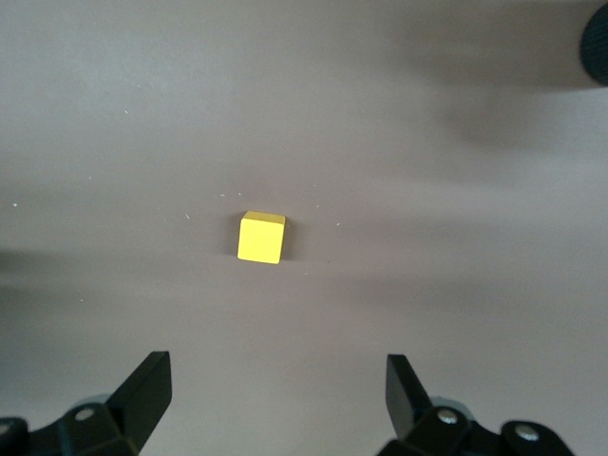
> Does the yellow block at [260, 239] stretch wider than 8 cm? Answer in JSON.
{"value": false}
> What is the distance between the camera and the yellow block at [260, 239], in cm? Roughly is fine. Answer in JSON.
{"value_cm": 43}
